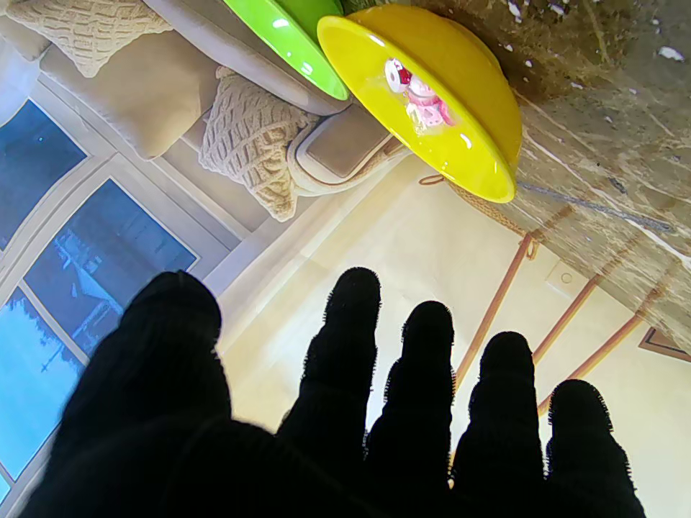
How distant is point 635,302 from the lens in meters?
0.391

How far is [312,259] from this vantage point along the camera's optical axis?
59.9cm

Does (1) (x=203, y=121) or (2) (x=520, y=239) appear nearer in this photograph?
(2) (x=520, y=239)

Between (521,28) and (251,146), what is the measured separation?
51.2 centimetres

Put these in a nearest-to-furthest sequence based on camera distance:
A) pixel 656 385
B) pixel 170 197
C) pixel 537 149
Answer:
pixel 537 149, pixel 656 385, pixel 170 197

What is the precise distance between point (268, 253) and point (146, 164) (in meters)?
0.253

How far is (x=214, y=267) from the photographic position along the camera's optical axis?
591mm

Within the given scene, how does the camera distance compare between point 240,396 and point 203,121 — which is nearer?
point 240,396

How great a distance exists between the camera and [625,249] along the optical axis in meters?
0.292

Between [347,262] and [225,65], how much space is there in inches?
15.61

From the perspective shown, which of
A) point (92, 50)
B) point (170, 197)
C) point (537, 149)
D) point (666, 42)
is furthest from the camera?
point (92, 50)

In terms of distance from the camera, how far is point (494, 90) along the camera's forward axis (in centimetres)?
18.7

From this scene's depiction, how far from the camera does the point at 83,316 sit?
0.610 meters

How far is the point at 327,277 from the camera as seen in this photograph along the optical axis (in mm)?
595

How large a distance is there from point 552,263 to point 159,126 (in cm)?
64.8

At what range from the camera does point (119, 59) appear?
0.725 meters

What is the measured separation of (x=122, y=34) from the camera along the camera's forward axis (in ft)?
2.393

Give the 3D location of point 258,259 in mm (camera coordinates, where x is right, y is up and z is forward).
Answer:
(-125, -1, 589)

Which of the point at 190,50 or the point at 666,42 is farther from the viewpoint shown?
the point at 190,50

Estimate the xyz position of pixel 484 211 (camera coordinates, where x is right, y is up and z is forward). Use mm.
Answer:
(202, 69, 554)

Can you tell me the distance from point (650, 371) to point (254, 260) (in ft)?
1.841

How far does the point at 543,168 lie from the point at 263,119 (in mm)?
480

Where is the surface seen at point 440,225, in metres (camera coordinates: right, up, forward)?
(0.145, 0.050, 0.583)
